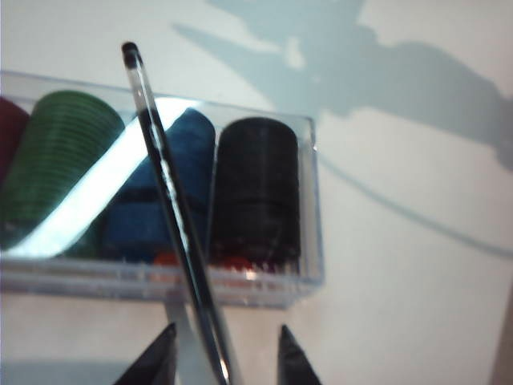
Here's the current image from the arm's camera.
1. What's the approach-axis offset to the pen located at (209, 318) from the fingertips?
A) 25 millimeters B) 13 millimeters
B) 13 millimeters
2. Sideways move to line up with the pen, please. Give it in millimetres.
Left 7 millimeters.
